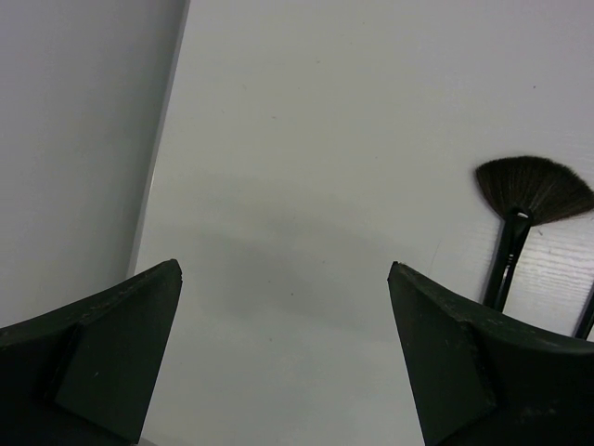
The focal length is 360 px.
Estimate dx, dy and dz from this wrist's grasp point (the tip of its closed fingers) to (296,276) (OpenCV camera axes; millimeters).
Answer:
(3, 29, 175)

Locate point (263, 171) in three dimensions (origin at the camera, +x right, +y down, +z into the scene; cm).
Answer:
(-3.5, -4.9, 34.2)

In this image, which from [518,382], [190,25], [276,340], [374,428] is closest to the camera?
[518,382]

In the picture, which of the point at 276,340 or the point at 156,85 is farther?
the point at 156,85

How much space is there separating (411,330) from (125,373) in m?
0.09

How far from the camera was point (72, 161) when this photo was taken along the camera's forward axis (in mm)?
413

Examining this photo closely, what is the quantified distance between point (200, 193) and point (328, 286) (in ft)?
0.52

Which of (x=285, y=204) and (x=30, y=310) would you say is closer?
(x=285, y=204)

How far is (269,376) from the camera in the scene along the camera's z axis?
329mm

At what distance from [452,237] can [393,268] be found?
0.16 metres

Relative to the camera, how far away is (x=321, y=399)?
0.31 m

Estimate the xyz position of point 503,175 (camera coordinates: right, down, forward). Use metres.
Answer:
(0.152, -0.036, 0.270)

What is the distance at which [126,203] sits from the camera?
0.49m

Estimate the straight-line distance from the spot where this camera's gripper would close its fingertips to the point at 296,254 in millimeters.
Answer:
177

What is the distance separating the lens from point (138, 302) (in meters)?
0.11

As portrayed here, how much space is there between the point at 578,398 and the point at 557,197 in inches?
9.95

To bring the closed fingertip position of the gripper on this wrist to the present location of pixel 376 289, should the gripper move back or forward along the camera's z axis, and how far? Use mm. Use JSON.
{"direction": "forward", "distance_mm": 151}

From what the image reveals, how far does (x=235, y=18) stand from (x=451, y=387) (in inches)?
15.05

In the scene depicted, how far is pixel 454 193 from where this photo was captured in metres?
0.28

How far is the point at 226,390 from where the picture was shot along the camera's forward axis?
1.125ft

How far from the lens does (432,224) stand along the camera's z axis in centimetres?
28.8

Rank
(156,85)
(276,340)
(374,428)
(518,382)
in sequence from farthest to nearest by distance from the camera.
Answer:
(156,85)
(276,340)
(374,428)
(518,382)

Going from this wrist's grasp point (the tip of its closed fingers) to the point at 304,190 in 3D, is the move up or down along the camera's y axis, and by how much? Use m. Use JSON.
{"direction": "up", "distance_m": 0.048}

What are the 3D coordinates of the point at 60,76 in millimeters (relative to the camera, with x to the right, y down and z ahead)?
(-255, -156, 383)

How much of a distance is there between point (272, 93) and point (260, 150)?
2.19 inches

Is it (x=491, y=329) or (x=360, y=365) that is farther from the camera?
(x=360, y=365)

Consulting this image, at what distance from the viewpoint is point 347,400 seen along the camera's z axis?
30.3 cm
